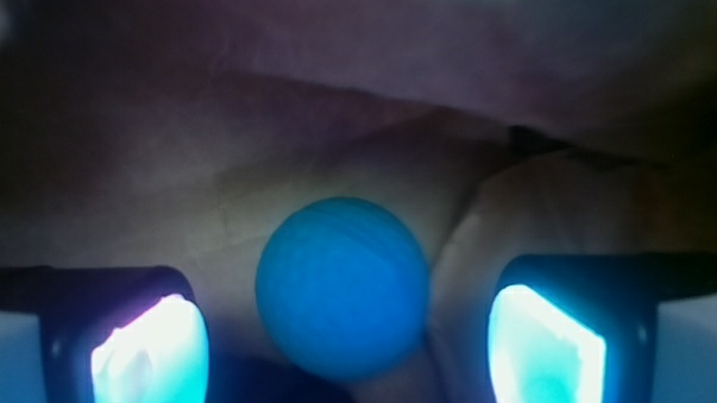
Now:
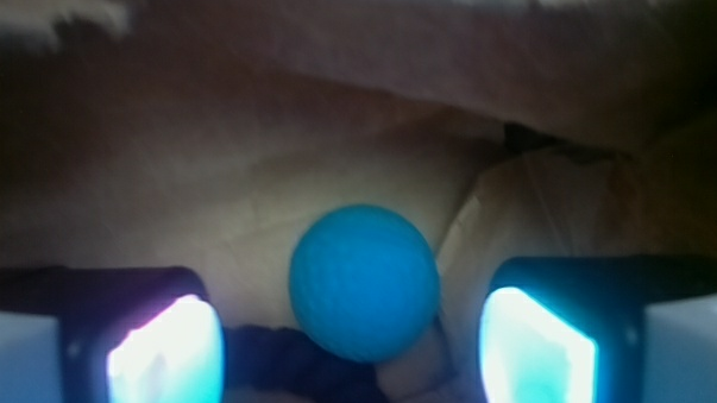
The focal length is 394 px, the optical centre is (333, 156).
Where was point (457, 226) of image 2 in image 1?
[455, 245]
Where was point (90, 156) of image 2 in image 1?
[34, 168]
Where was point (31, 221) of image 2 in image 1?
out of view
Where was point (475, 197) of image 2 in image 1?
[475, 213]
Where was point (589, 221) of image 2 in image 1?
[607, 235]
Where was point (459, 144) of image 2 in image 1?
[458, 146]
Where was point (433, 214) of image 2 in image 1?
[427, 227]
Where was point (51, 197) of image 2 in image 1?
out of view
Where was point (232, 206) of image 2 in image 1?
[199, 220]
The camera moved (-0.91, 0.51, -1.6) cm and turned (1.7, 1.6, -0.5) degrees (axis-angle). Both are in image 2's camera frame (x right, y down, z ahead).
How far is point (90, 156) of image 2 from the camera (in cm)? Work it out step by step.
In image 1: (34, 168)
Lens distortion: too large to triangulate
Depth ≈ 10.6 cm
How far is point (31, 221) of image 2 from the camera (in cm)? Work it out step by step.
In image 1: out of view, so can't triangulate
Depth ≈ 10.9 cm
